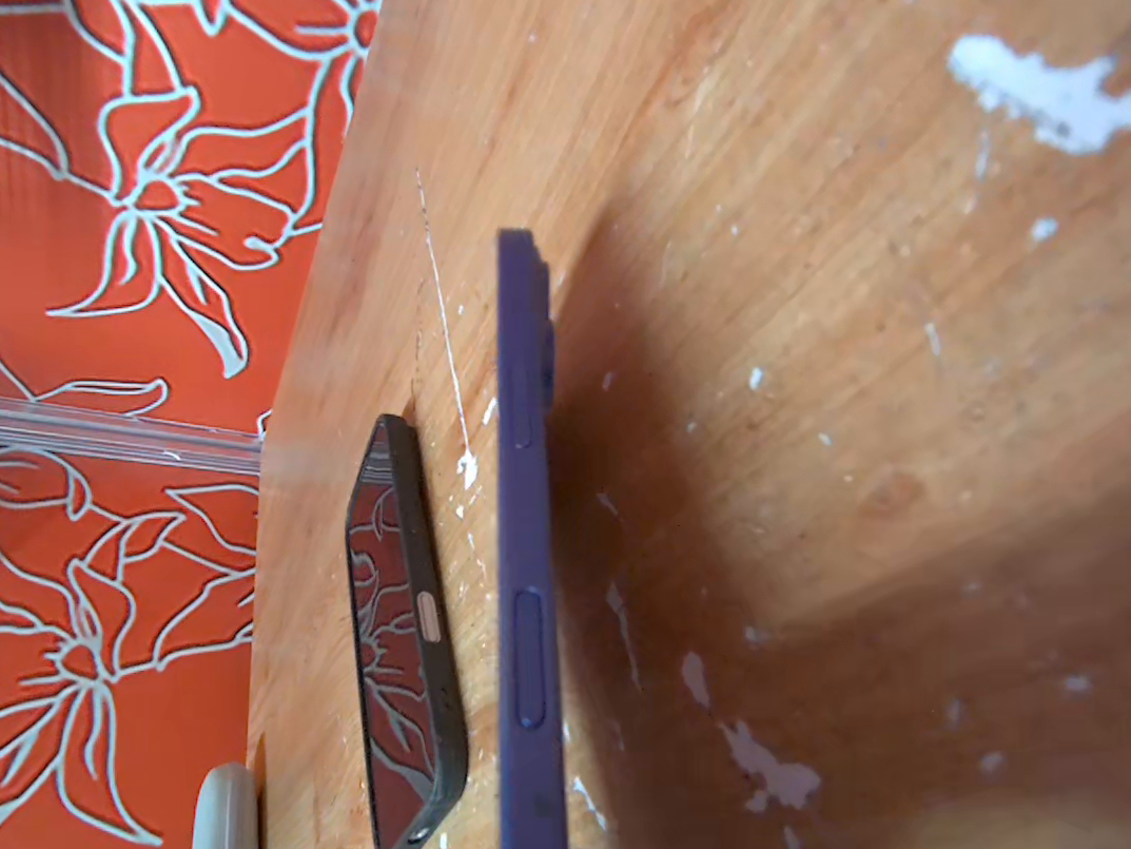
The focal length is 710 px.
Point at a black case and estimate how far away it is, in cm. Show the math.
Position in the image: (407, 642)
Endpoints: (385, 415), (425, 845)
Size in pixels = sqrt((425 - 385)^2 + (845 - 415)^2) = 432 px
Physical size ≈ 15.0 cm
Distance = focal length * physical size / size in pixels = 710 * 15.0 / 432 = 24.7 cm
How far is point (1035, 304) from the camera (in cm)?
8.0
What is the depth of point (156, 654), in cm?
74.2
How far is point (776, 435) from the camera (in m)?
0.113
